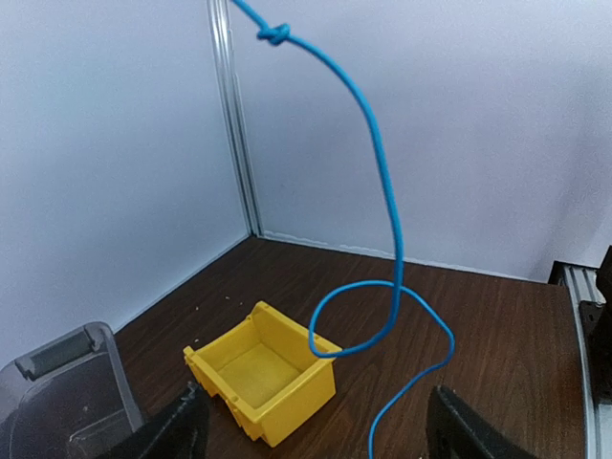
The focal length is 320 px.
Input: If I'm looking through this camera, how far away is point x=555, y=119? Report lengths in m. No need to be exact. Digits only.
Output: 0.40
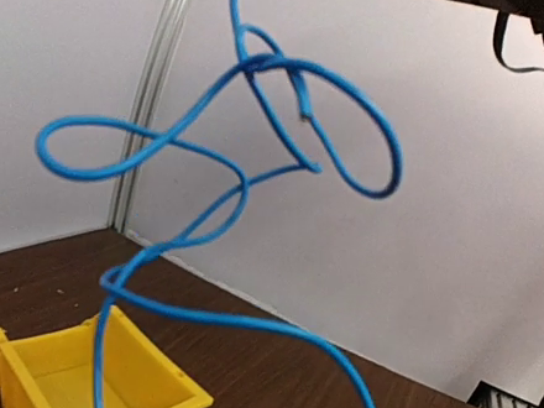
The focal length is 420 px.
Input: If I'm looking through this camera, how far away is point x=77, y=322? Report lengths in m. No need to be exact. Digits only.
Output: 0.43
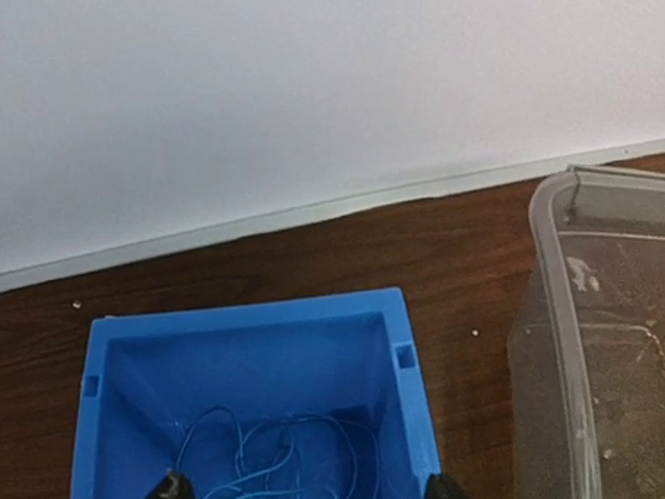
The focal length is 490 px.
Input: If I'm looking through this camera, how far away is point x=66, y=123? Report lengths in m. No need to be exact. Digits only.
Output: 0.31
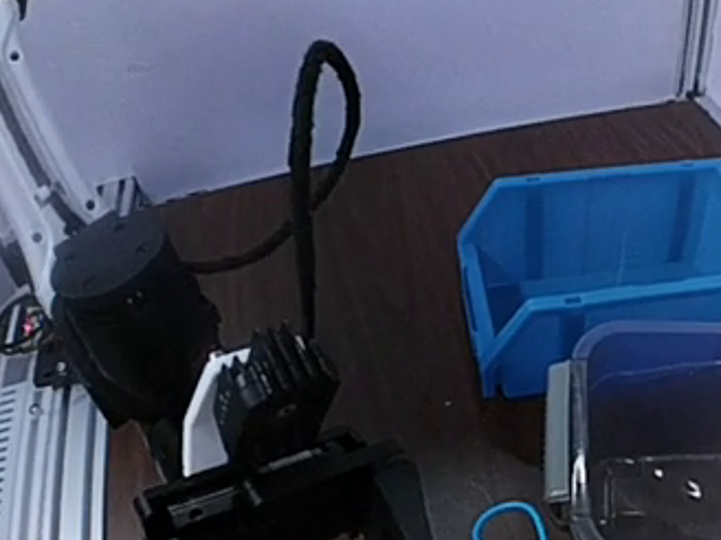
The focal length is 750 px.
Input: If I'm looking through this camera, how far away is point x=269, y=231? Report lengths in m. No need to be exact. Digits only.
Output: 0.78
